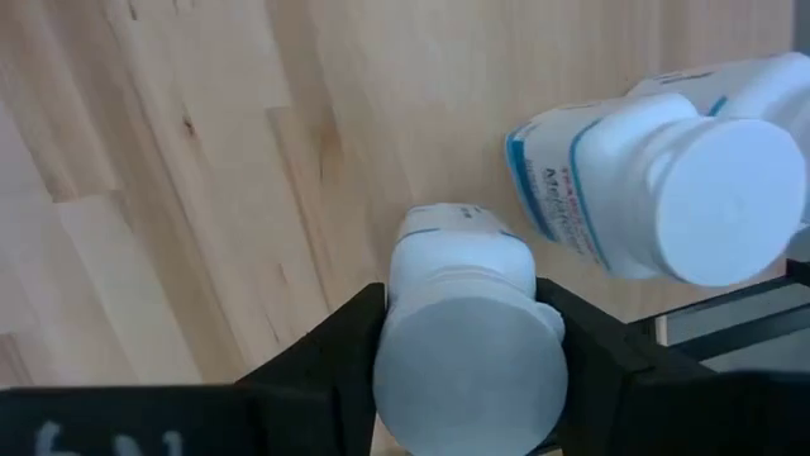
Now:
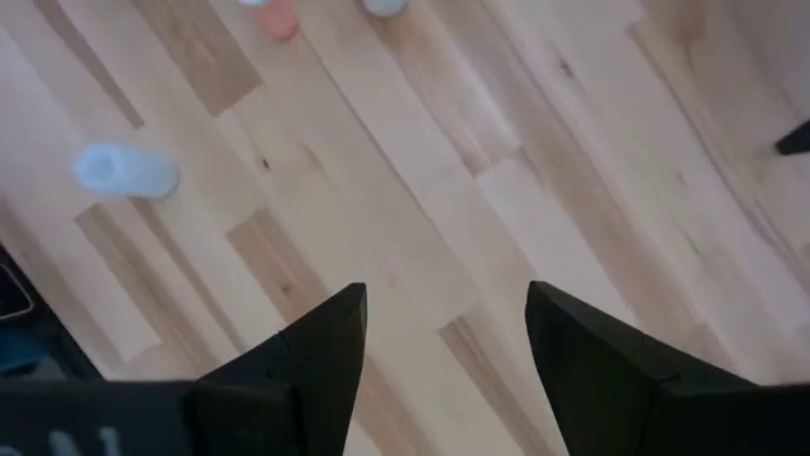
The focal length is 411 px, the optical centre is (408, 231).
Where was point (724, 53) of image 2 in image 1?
[358, 173]
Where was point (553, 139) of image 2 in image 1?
[156, 194]
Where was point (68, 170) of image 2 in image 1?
out of view
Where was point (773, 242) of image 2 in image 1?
hidden
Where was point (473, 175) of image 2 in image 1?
[54, 200]
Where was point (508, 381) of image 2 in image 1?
hidden
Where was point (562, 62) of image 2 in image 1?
[187, 120]
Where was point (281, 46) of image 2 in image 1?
out of view
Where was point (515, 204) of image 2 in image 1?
[96, 244]
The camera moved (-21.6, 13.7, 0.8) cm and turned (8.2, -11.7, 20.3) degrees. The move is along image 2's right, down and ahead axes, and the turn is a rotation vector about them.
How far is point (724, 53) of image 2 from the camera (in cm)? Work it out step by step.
Same point in image 1: (358, 173)
Lens distortion: small
With the camera's turn undone = (358, 173) rotated by (-8.2, 11.7, -20.3) degrees = (434, 237)
Disparity in x = 434 - 724 = -290 px
Pixels from centre = 434 - 408 = 26 px
Depth = (focal length * move right - pixels from centre * move ahead) / disparity = (411 * (-21.6) - 26 * 0.8) / (-290) = (-8877.6 - 20.8) / (-290) = -8898.4 / (-290) = 30.7 cm
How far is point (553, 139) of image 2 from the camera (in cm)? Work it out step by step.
Same point in image 1: (156, 194)
Lens distortion: small
With the camera's turn undone = (156, 194) rotated by (-8.2, 11.7, -20.3) degrees = (269, 321)
Disparity in x = 269 - 553 = -284 px
Pixels from centre = 269 - 408 = -139 px
Depth = (focal length * move right - pixels from centre * move ahead) / disparity = (411 * (-21.6) - (-139) * 0.8) / (-284) = (-8877.6 - (-111.2)) / (-284) = -8766.4 / (-284) = 30.9 cm
